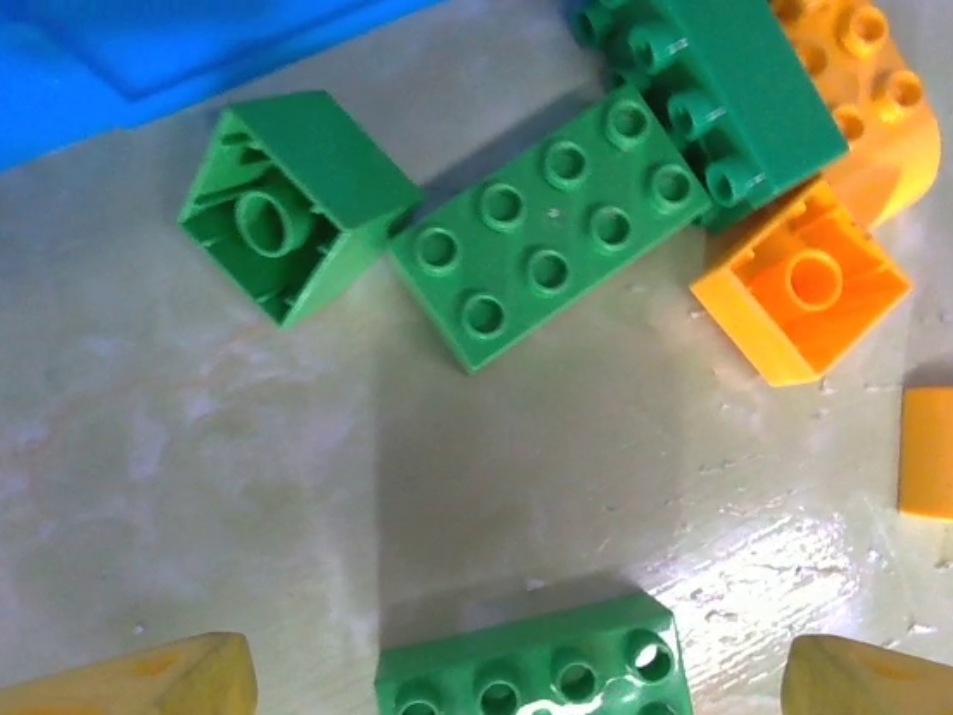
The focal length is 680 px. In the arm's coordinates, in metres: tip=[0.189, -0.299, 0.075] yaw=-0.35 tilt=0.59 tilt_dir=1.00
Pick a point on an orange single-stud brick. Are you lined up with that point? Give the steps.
Orange single-stud brick: at (807, 284)
Spot straight below the gripper: (478, 561)
Gap right in the image ≈ 0.069 m
Gap up in the image ≈ 0.062 m
Image right, in the arm's axes = (cos(yaw), sin(yaw)) = (cos(-0.35), sin(-0.35)) = (0.939, -0.343)
Image up, in the arm's axes = (-sin(yaw), cos(yaw)) = (0.343, 0.939)
Move = gap right × image right + gap up × image up = 0.069 × (0.939, -0.343) + 0.062 × (0.343, 0.939) = (0.086, 0.035) m
Goal = tip + move = (0.189, -0.299) + (0.086, 0.035) = (0.275, -0.264) m
Length of the move = √(0.086² + 0.035²) = 0.093 m
Lined up (within 0.02 m)? 0.093 ≥ 0.02, so no
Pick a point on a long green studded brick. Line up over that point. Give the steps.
Long green studded brick: at (580, 206)
Spot straight below the gripper: (478, 561)
Gap right in the image ≈ 0.018 m
Gap up in the image ≈ 0.077 m
Image right, in the arm's axes = (cos(yaw), sin(yaw)) = (cos(-0.35), sin(-0.35)) = (0.939, -0.343)
Image up, in the arm's axes = (-sin(yaw), cos(yaw)) = (0.343, 0.939)
Move = gap right × image right + gap up × image up = 0.018 × (0.939, -0.343) + 0.077 × (0.343, 0.939) = (0.043, 0.066) m
Goal = tip + move = (0.189, -0.299) + (0.043, 0.066) = (0.232, -0.233) m
Length of the move = √(0.043² + 0.066²) = 0.079 m
Lined up before the move (within 0.02 m)? 0.079 ≥ 0.02, so no
